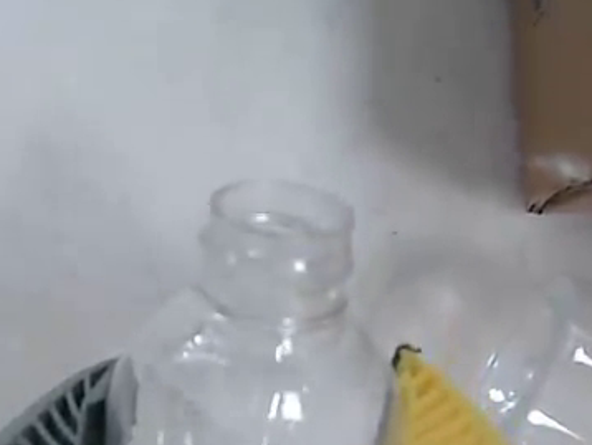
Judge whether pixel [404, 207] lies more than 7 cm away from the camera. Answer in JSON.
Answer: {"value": true}
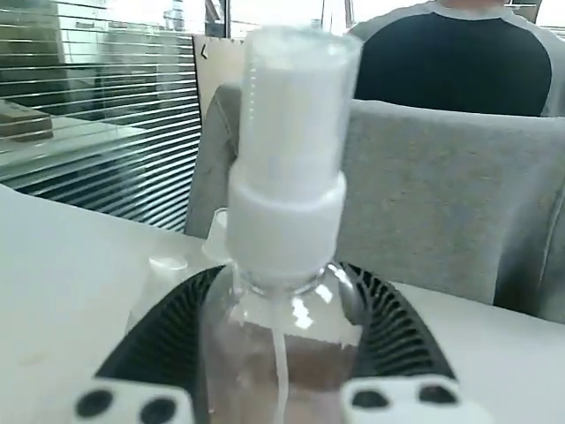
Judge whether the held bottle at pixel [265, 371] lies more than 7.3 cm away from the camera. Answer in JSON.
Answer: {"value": true}
